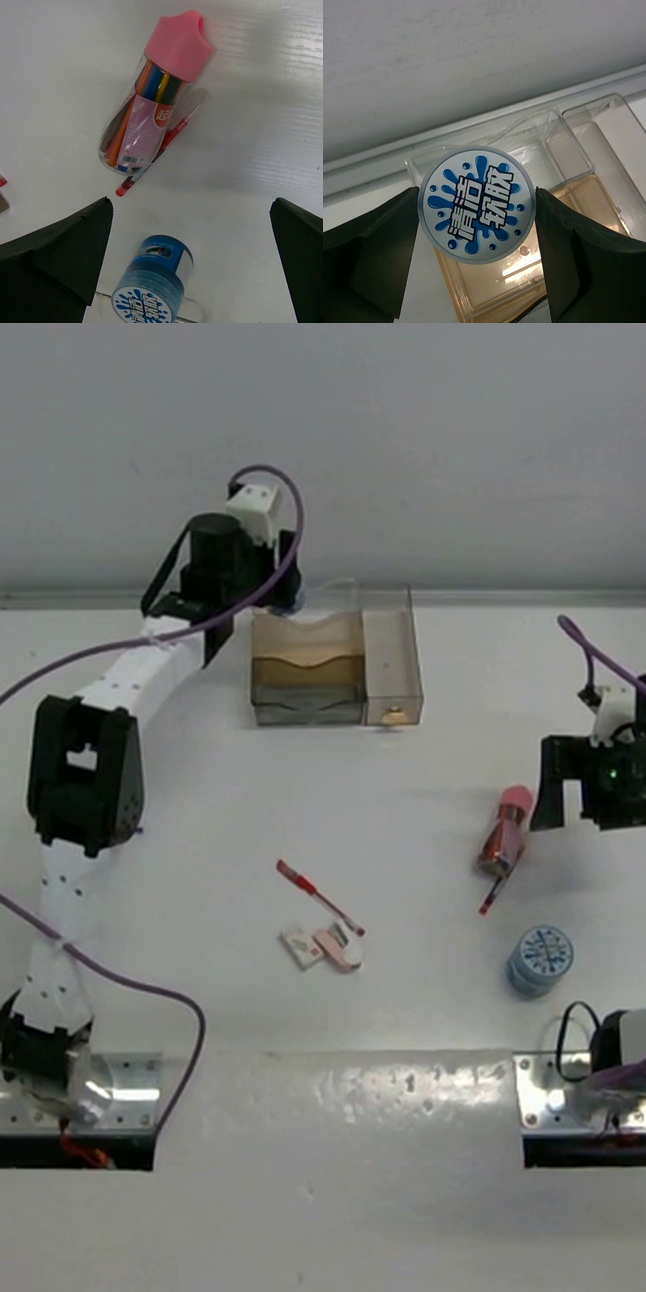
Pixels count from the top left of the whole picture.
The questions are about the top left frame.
Is the pink-capped pen tube seen at (154, 101) leftward or rightward of the gripper? Left.
how far in front of the tool tip is the pink-capped pen tube seen at (154, 101), along the approach ~7.9 centimeters.
